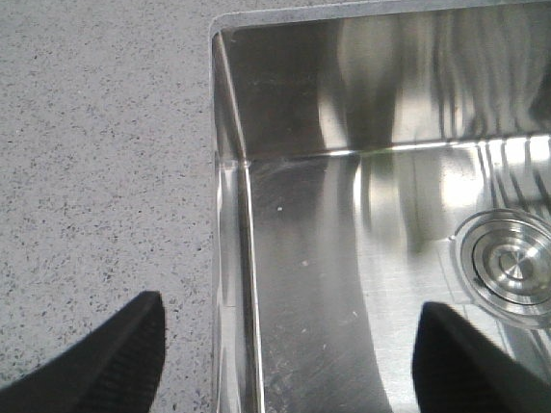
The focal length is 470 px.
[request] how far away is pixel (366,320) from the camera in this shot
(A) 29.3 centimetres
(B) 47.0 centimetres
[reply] B
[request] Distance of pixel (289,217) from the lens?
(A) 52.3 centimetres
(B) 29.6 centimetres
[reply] A
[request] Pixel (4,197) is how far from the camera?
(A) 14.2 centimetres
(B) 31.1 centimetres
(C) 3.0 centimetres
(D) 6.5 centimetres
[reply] B
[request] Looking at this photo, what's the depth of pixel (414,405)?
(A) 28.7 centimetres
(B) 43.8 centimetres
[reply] B
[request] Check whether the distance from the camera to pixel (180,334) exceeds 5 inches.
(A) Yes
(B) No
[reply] A
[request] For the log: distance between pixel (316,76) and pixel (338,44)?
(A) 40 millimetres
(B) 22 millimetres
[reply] A
